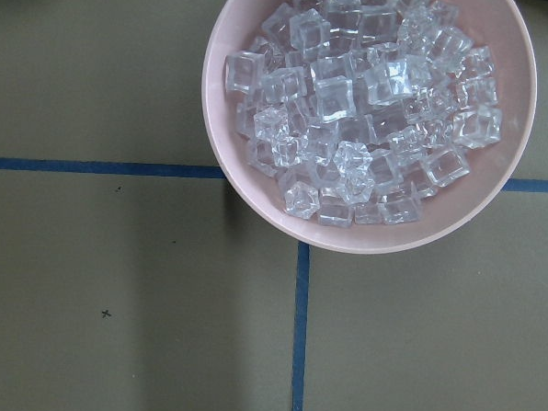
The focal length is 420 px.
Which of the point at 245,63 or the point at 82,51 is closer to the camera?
the point at 245,63

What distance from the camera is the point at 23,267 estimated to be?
0.37 metres

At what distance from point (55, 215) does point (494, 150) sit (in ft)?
1.13

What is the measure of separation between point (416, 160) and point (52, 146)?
29.5 cm

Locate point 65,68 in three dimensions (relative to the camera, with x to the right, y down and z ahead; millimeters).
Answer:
(-177, -116, 358)

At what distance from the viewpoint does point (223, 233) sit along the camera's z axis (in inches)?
14.19

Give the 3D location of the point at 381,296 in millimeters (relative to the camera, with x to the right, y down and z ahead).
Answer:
(90, 77, 359)

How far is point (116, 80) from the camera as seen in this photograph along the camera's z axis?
35.8cm

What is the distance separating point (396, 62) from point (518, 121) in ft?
0.28

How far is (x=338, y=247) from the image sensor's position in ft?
0.86

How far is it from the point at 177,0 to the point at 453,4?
0.22 m

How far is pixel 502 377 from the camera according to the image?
14.15 inches

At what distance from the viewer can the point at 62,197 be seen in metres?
0.36

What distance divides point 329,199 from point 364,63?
95 millimetres

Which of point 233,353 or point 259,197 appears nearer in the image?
point 259,197

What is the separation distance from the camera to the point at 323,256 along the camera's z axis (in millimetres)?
359

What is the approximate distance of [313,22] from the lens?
288 mm

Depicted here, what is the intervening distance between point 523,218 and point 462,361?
0.13 metres

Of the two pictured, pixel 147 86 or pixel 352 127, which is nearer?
pixel 352 127

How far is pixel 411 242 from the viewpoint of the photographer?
0.26 meters

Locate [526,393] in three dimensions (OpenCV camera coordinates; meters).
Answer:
(0.213, 0.158, 0.359)
